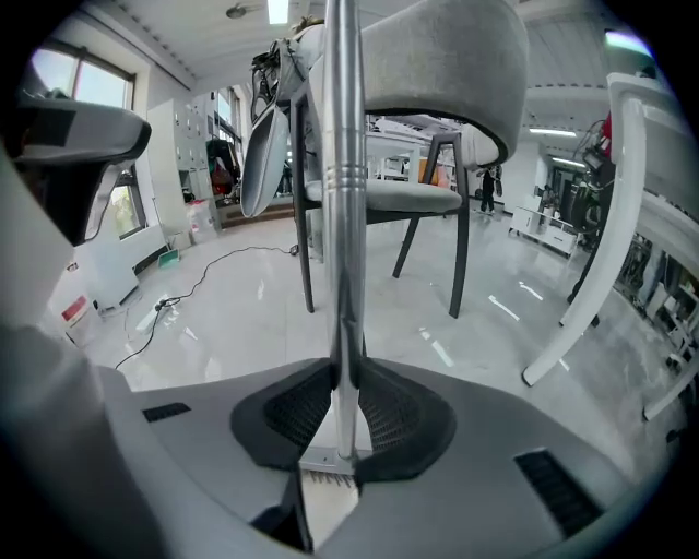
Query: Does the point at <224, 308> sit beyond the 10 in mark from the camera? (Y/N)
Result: Y.
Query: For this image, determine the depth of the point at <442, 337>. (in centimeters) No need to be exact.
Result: Approximately 49 cm.
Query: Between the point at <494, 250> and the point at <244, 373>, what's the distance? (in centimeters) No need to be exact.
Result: Estimated: 188 cm.
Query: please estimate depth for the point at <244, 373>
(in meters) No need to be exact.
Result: The point at <244, 373> sits about 0.39 m away.
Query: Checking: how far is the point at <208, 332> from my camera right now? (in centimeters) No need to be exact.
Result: 50 cm, roughly.
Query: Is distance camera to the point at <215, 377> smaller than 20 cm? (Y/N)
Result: N.
